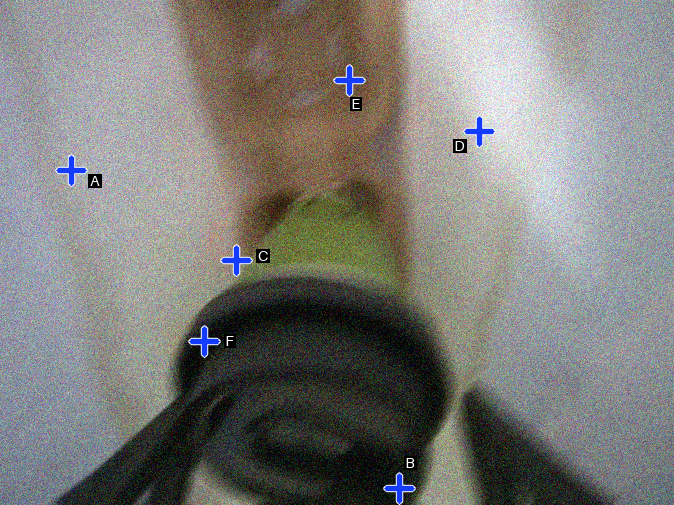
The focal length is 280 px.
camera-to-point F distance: 7.8 centimetres
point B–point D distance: 20.0 centimetres
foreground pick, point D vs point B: point B
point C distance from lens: 22.9 centimetres
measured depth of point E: 17.5 centimetres
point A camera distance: 19.6 centimetres
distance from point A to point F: 20.8 centimetres
